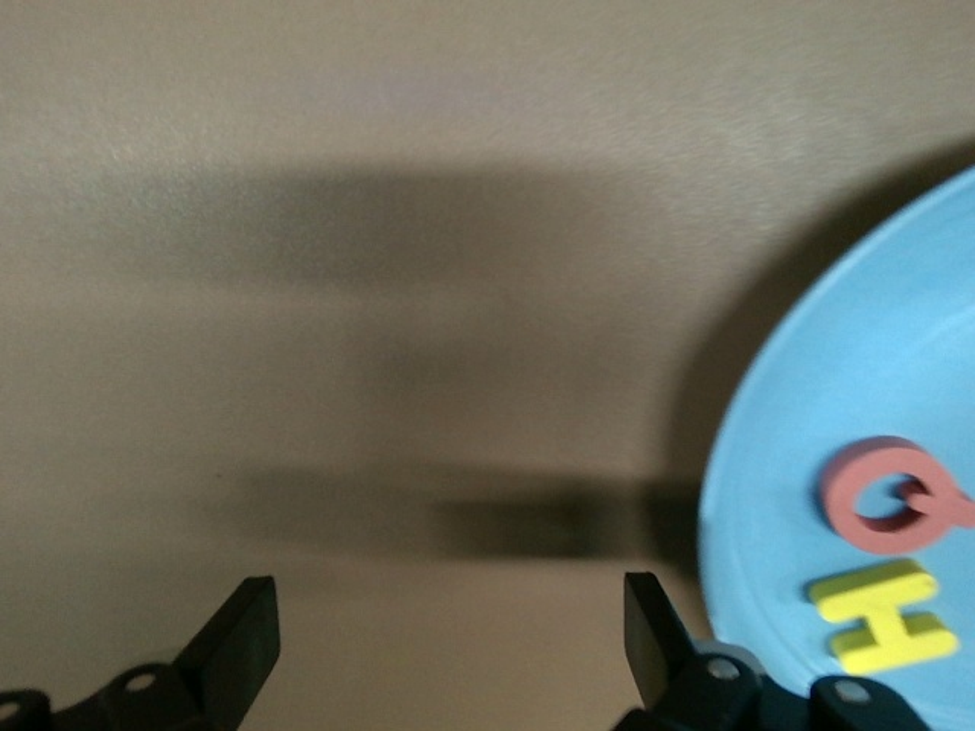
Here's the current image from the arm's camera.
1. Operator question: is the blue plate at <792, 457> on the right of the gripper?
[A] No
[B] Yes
B
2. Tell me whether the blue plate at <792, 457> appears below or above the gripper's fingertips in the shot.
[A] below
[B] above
B
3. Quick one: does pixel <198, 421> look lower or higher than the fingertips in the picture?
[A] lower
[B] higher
B
